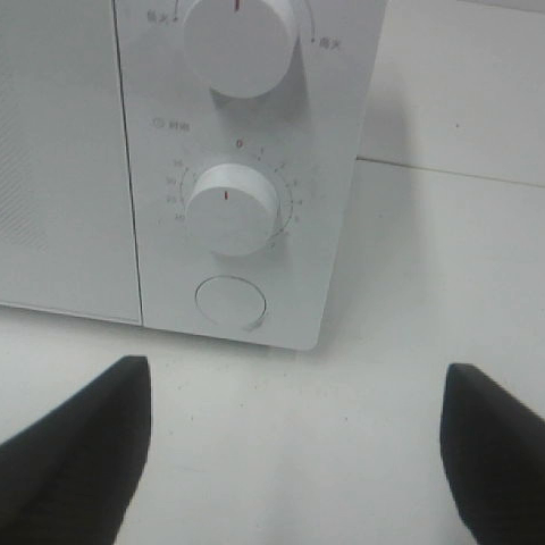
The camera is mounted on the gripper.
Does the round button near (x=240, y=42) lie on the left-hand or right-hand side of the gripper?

left

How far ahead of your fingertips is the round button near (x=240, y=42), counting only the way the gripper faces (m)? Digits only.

0.099

